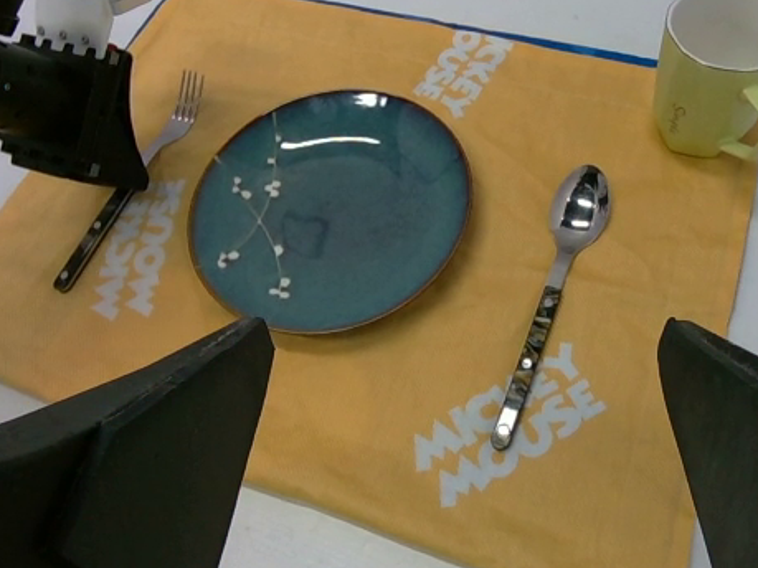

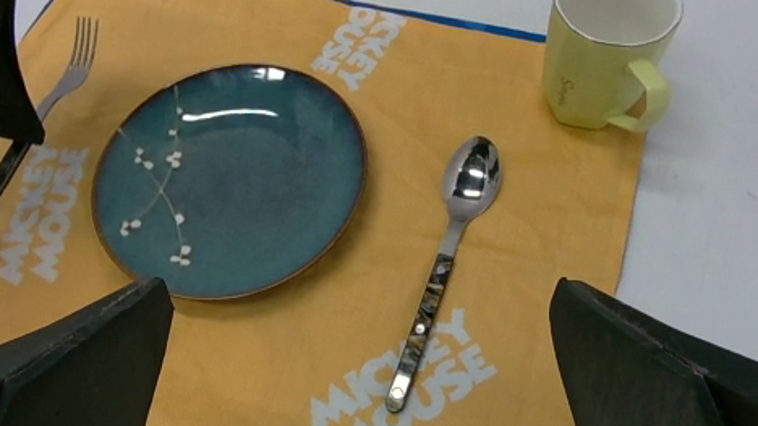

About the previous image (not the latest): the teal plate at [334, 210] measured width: 0.211 m.
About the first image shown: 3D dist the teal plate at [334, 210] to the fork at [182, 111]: 0.187 m.
